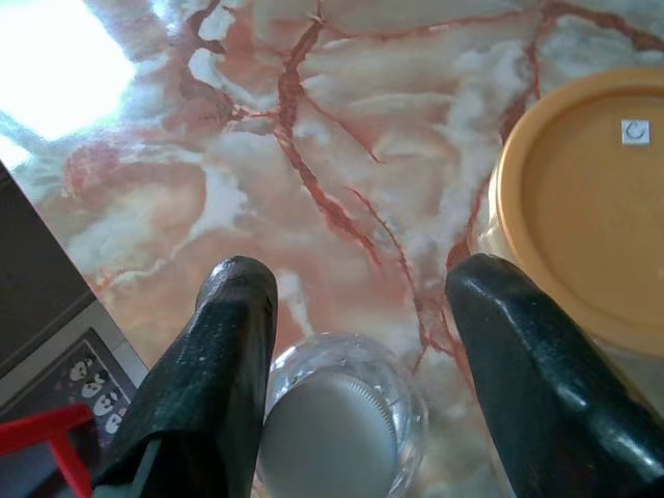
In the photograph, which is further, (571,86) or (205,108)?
(205,108)

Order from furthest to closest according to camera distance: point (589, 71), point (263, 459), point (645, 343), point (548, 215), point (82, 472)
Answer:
point (82, 472) > point (589, 71) > point (548, 215) > point (645, 343) > point (263, 459)

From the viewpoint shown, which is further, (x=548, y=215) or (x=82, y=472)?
(x=82, y=472)

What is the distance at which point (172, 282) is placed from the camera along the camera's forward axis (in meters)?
0.241

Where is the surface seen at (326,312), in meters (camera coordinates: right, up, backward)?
(-0.006, -0.035, -0.226)

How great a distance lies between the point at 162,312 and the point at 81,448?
0.957 meters

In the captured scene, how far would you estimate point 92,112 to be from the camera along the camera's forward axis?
0.934ft

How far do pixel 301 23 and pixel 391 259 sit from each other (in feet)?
0.581

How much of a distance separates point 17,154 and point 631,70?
35.6cm

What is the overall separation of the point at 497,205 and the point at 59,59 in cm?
31.7

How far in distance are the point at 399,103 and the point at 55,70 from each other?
0.806ft

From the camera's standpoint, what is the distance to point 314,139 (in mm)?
259

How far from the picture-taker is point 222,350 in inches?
2.53

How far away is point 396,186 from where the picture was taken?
244 mm

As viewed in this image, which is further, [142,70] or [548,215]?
[142,70]

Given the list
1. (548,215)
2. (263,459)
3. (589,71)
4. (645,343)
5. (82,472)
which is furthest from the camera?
(82,472)

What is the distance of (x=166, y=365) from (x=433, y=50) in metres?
0.266

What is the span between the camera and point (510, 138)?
7.23 inches

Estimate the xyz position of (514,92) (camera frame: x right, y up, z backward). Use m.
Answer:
(0.106, 0.093, -0.256)

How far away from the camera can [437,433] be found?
7.99 inches

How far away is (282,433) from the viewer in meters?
0.082

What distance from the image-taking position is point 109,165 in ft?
0.886

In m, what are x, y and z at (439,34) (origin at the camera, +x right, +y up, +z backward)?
(0.065, 0.137, -0.274)
